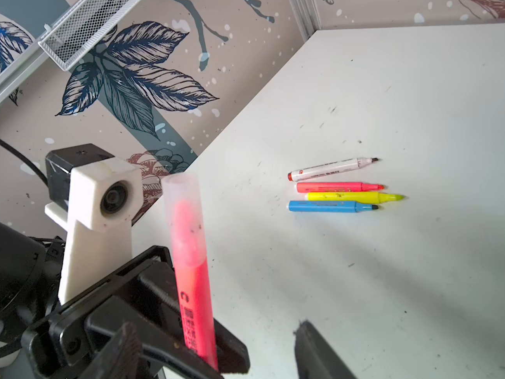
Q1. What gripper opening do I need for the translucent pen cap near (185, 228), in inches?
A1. About 0.6 in across.

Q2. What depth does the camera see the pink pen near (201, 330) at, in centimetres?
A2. Depth: 12.4 cm.

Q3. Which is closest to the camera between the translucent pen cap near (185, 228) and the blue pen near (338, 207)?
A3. The translucent pen cap sits closer.

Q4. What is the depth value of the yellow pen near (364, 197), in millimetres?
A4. 349 mm.

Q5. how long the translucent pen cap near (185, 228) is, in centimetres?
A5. It's 3.9 cm long.

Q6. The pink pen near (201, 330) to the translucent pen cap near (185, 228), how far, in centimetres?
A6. About 5.1 cm apart.

